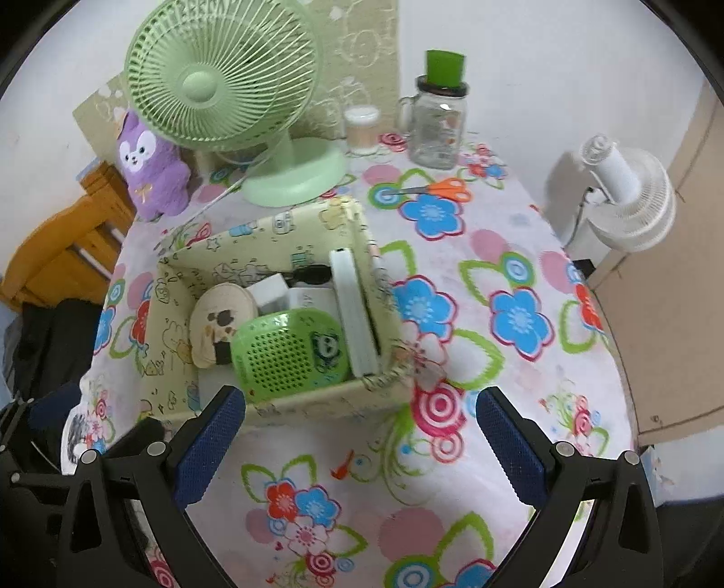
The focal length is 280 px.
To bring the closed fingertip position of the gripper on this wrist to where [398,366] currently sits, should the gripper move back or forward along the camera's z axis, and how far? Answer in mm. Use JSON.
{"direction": "forward", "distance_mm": 25}

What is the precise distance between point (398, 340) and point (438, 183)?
0.297 m

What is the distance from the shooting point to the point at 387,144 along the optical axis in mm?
420

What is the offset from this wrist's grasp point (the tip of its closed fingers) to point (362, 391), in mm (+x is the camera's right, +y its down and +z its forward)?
(0, 8, 18)

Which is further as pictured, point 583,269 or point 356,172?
point 583,269

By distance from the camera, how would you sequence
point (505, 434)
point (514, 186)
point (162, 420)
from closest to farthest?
1. point (505, 434)
2. point (162, 420)
3. point (514, 186)

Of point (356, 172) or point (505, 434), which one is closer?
point (505, 434)

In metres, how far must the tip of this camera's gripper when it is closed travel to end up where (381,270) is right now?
0.084

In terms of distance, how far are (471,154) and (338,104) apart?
245 millimetres

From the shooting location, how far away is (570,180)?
568mm

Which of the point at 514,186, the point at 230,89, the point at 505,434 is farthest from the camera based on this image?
the point at 514,186

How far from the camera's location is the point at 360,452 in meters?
0.218

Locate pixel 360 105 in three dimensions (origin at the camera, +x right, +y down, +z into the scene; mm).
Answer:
(2, -354, 388)

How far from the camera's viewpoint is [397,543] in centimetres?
17.6

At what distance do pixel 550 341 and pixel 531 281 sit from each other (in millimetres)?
75

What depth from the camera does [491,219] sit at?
1.072 ft

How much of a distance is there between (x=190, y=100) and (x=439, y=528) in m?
0.447

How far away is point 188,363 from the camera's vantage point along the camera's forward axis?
0.215 metres

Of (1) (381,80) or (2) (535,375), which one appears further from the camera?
(1) (381,80)

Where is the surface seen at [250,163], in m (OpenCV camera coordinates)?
(-0.180, -0.241, 0.388)

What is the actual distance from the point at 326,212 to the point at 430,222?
0.160 meters

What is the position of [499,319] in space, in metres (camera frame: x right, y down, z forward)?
(0.144, 0.010, 0.263)

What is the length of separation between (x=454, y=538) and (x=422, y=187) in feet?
1.365

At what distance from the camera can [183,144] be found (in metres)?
0.236

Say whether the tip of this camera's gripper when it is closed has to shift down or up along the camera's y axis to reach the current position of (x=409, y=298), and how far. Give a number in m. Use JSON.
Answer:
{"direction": "up", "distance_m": 0.048}

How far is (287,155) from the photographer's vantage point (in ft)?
1.161

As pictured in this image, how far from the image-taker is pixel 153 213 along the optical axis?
14.71 inches
